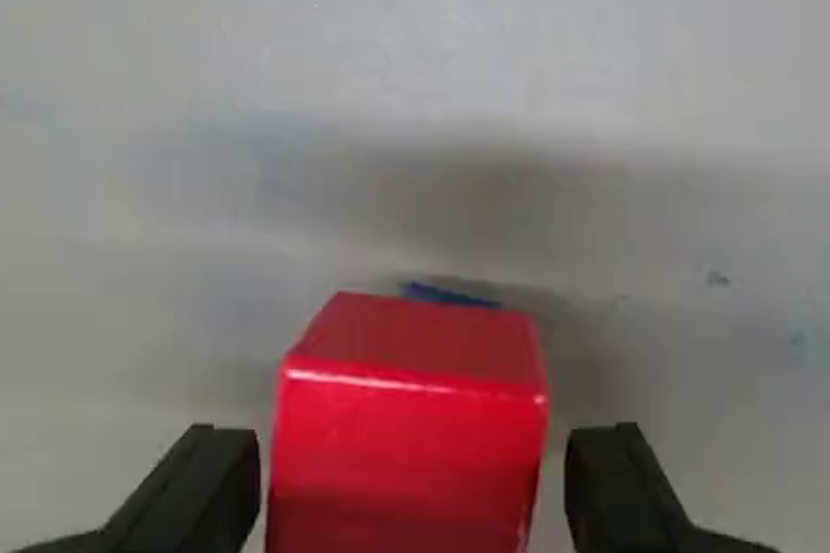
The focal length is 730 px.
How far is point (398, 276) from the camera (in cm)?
23.1
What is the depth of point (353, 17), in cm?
22.0
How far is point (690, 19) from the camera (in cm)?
21.6
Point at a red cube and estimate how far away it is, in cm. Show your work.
Location: (413, 402)
Edge pixels: (274, 440), (536, 473)
Span in the image = sqrt((536 - 274)**2 + (473 - 440)**2) = 264 px
Real span ~ 4.5 cm
Distance from the camera = focal length * real span / span in the image = 730 * 4.5 / 264 = 12.4 cm
